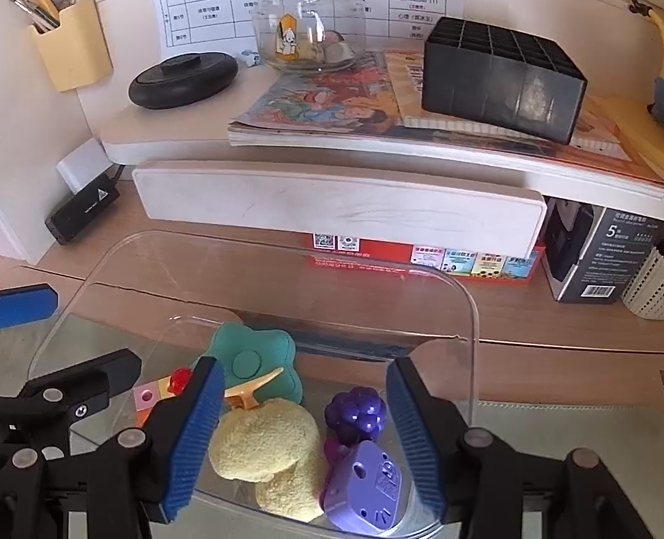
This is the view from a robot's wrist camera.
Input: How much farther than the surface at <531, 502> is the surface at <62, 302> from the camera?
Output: 25.6 centimeters
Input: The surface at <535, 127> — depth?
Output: 17.3 centimeters
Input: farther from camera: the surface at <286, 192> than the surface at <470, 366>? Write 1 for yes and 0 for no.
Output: 0
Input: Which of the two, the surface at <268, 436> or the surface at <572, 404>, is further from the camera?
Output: the surface at <572, 404>
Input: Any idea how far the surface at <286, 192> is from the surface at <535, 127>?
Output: 14.1 centimeters
